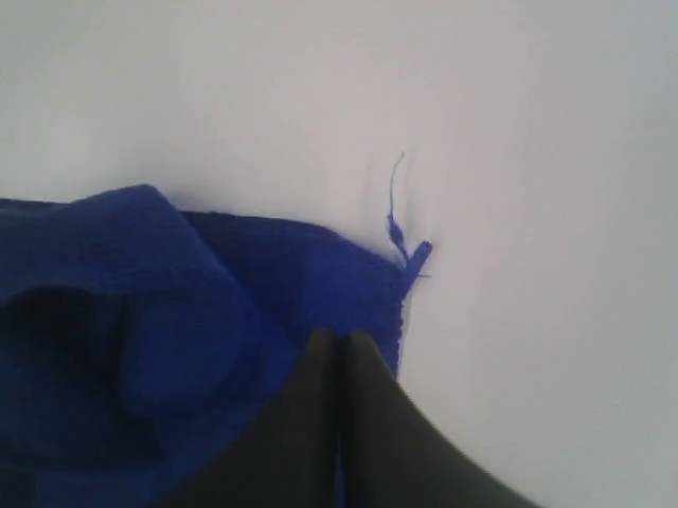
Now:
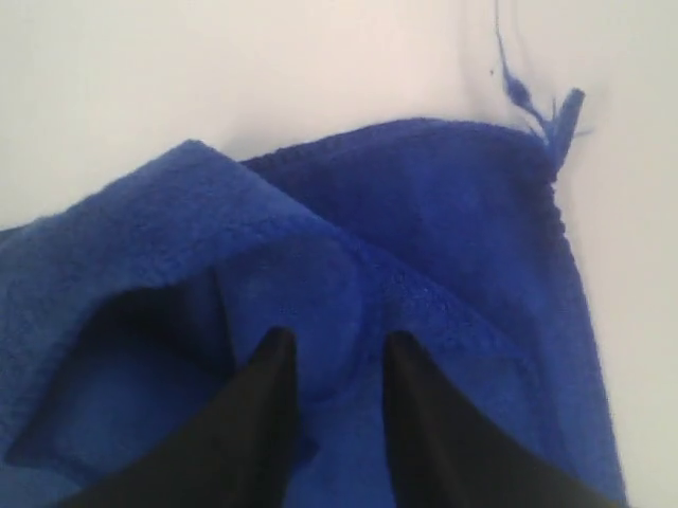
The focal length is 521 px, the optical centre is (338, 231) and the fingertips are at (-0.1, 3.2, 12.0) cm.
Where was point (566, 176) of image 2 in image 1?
[409, 299]
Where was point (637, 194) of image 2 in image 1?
[449, 327]
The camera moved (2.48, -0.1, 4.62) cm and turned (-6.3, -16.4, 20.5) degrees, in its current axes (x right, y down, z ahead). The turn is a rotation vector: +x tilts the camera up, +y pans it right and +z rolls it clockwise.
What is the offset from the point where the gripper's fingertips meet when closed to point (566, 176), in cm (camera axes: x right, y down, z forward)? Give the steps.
Match in image 1: (409, 299)
Lens distortion: small, but the shift is too small to rely on once the turn is undone
Depth by eye ≈ 14.6 cm
Right of the camera = (x - centre x) × depth / focal length = (566 - 338) × 14.6 / 521 = 6.4 cm
Down from the camera = (y - centre y) × depth / focal length = (176 - 231) × 14.6 / 521 = -1.5 cm
Offset = (right, down, depth) - fingertips = (6.4, -1.5, 14.6) - (-0.1, 3.2, 12.0) = (6.5, -4.7, 2.6) cm
Between the fingers? no
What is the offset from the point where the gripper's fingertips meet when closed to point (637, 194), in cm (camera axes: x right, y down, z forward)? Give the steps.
Match in image 1: (449, 327)
Lens distortion: small
With the camera's turn undone = (449, 327) rotated by (6.3, 16.4, -20.5) degrees = (635, 199)
Parallax in y = 199 - 194 = 5 px, too small to triangulate
Depth by eye ≈ 14.2 cm
Right of the camera = (x - centre x) × depth / focal length = (637 - 338) × 14.2 / 521 = 8.1 cm
Down from the camera = (y - centre y) × depth / focal length = (194 - 231) × 14.2 / 521 = -1.0 cm
Offset = (right, down, depth) - fingertips = (8.1, -1.0, 14.2) - (-0.1, 3.2, 12.0) = (8.2, -4.2, 2.2) cm
Between the fingers? no
